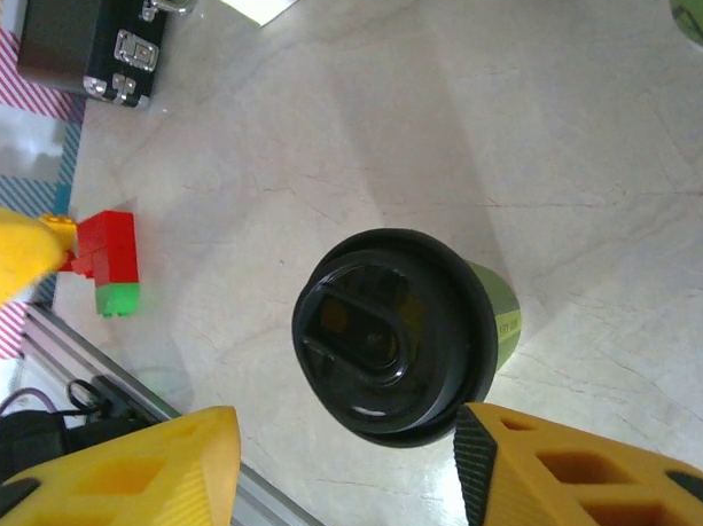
| the surface at (439, 30) depth (from camera) | 29.3 centimeters |
| the surface at (439, 30) to the surface at (436, 170) dist | 9.2 centimeters |
| the surface at (626, 226) distance from lens | 23.3 centimeters |
